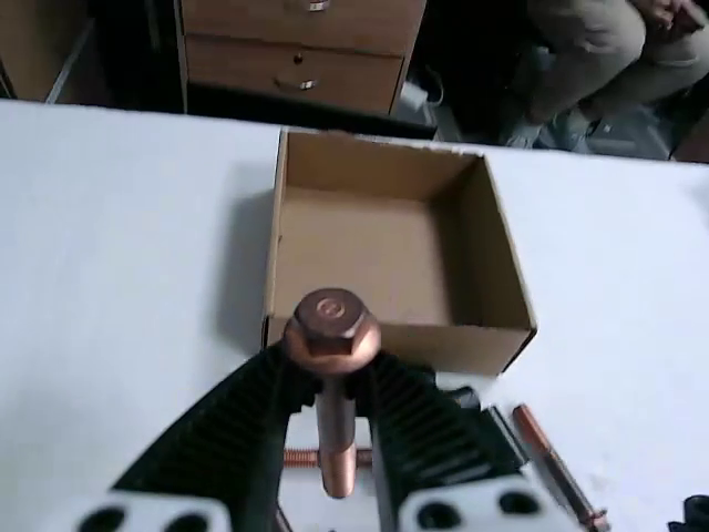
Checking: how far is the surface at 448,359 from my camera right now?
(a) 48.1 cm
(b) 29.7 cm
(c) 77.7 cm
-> b
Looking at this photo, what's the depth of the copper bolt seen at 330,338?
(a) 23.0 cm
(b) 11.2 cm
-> b
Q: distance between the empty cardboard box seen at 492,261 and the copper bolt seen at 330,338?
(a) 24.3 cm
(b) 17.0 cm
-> a
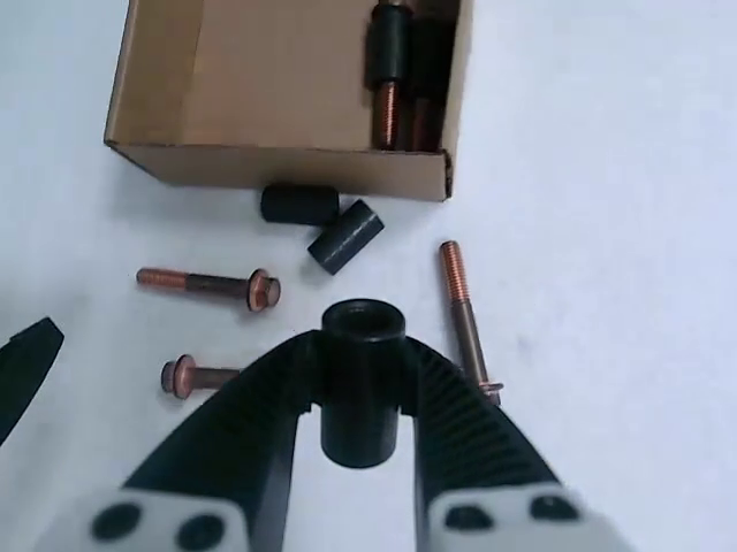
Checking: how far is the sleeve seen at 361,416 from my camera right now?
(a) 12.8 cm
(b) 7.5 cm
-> a
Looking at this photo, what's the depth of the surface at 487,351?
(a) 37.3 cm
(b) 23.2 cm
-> b
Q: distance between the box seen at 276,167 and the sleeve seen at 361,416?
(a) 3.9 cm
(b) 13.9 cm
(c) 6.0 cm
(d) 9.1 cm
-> b
